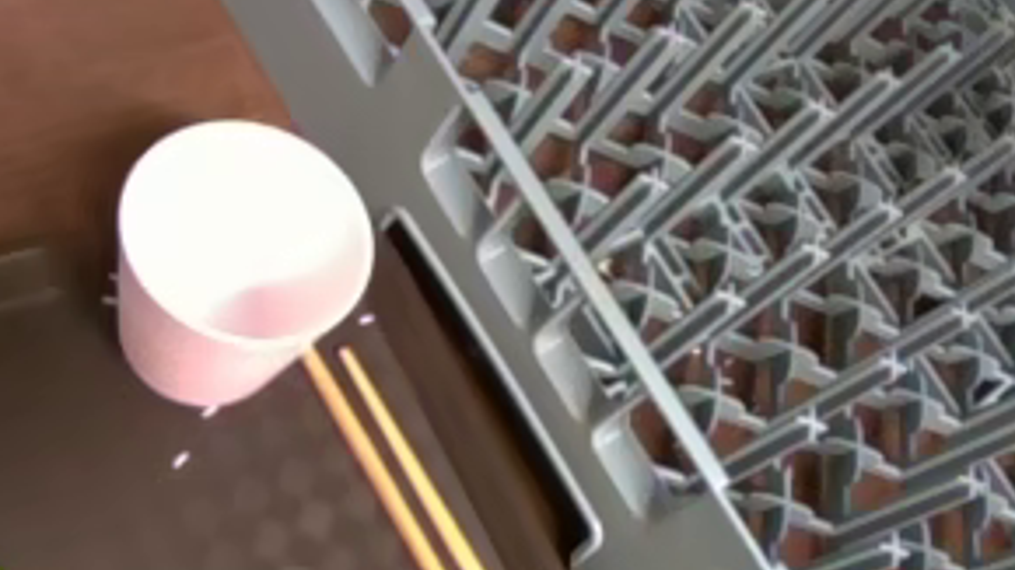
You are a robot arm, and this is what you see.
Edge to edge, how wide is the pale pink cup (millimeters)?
74
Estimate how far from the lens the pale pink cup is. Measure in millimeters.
382
